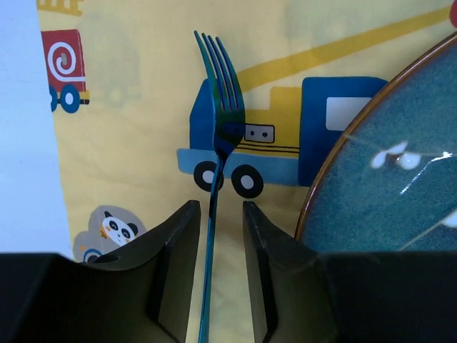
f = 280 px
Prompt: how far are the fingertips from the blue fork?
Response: 1.9 inches

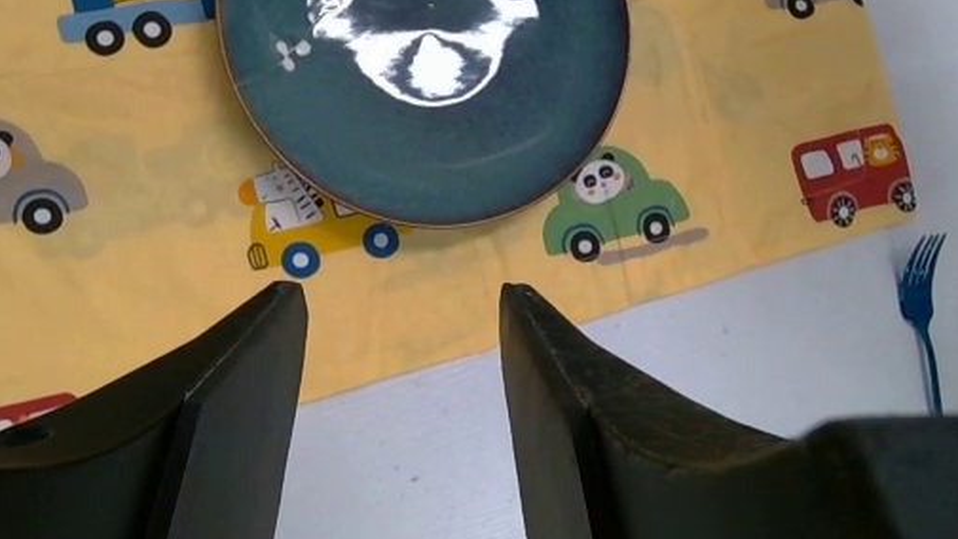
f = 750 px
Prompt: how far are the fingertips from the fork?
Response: 17.2 inches

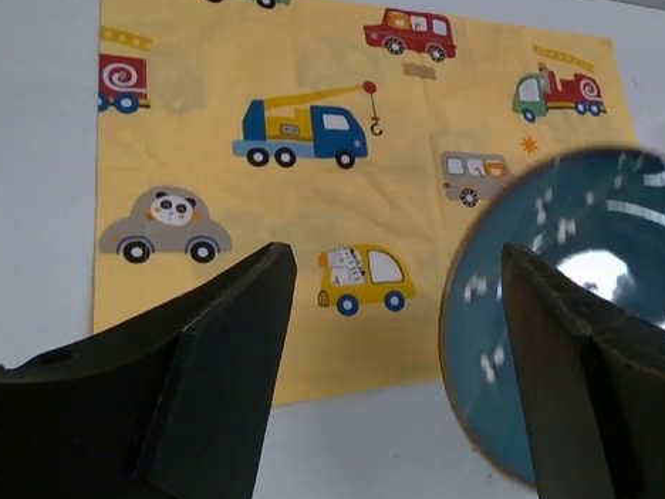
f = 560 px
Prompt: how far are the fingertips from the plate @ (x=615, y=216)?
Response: 8.9 inches

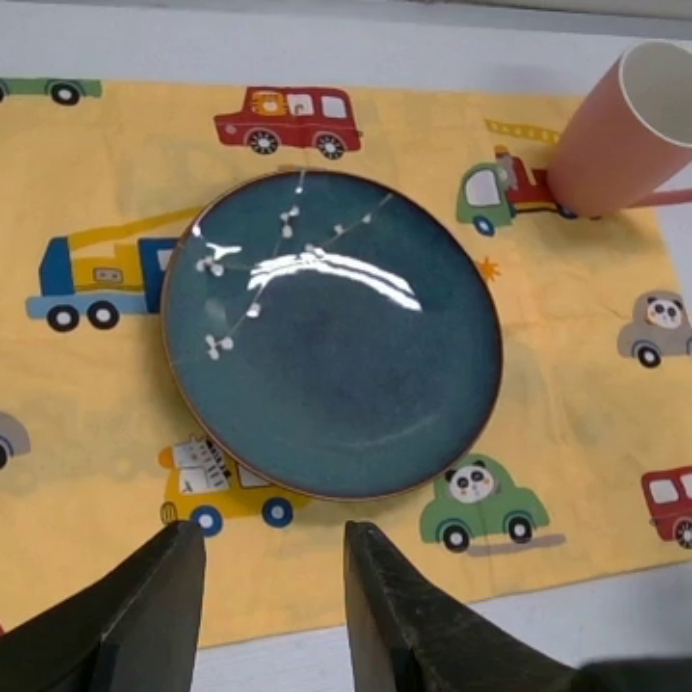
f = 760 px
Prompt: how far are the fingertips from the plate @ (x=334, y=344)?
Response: 13.2 inches

